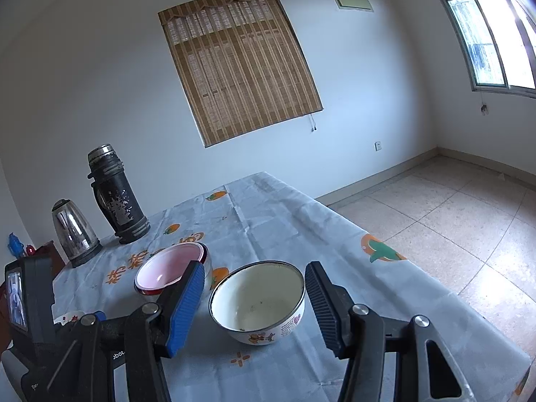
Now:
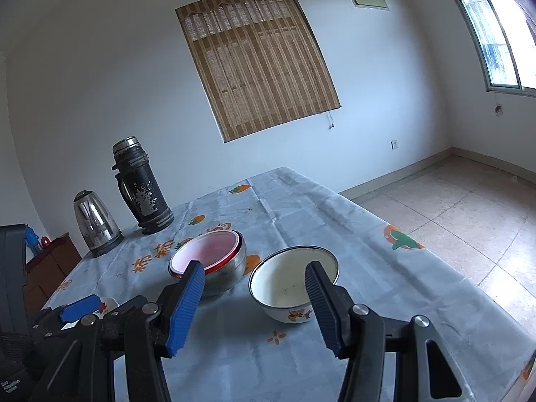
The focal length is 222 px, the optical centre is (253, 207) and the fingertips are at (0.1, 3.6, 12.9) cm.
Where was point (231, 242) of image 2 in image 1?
[195, 256]
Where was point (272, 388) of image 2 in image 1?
out of view
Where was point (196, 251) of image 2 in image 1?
[161, 265]
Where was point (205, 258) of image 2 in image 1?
[170, 272]
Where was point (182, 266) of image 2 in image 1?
[147, 281]
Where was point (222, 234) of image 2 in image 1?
[188, 247]
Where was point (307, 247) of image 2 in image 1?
[273, 262]
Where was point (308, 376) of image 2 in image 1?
out of view
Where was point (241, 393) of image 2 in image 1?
out of view
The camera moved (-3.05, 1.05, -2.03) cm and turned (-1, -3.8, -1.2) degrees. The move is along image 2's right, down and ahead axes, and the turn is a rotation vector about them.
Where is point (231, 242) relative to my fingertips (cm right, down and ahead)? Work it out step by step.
Same point in image 1: (195, 256)
Lens distortion: too large to triangulate
Depth by eye ≈ 35.3 cm
Right of the camera = (x − centre x) × depth / focal length = (231 − 253) × 35.3 / 222 = -3.5 cm
Down from the camera = (y − centre y) × depth / focal length = (242 − 207) × 35.3 / 222 = 5.6 cm
From the fingertips = (right, down, depth) − fingertips = (-3.5, 5.6, 35.3) − (0.1, 3.6, 12.9) = (-3.6, 2.0, 22.4) cm
If I closed now, would that point be between the fingertips? no
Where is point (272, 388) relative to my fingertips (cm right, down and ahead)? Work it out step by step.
Same point in image 1: out of view, so can't triangulate
Depth by eye ≈ 16.1 cm
Right of the camera ≈ 1.8 cm
Down from the camera ≈ 17.4 cm
From the fingertips = (right, down, depth) − fingertips = (1.8, 17.4, 16.1) − (0.1, 3.6, 12.9) = (1.7, 13.8, 3.2) cm
If I closed now, would that point be between the fingertips? no
